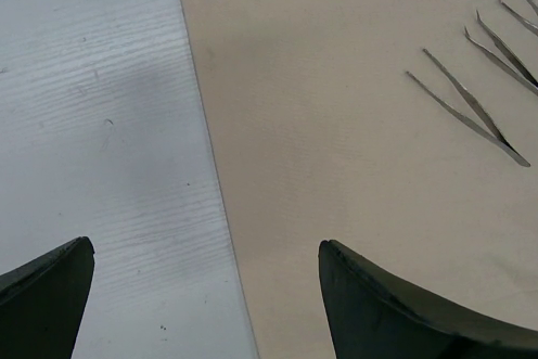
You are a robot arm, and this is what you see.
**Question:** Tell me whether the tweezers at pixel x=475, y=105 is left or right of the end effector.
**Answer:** right

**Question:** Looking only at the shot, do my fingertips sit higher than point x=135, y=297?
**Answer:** yes

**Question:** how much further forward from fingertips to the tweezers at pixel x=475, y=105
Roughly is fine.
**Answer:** 7 inches

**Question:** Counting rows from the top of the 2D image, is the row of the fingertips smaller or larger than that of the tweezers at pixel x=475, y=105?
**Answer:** larger

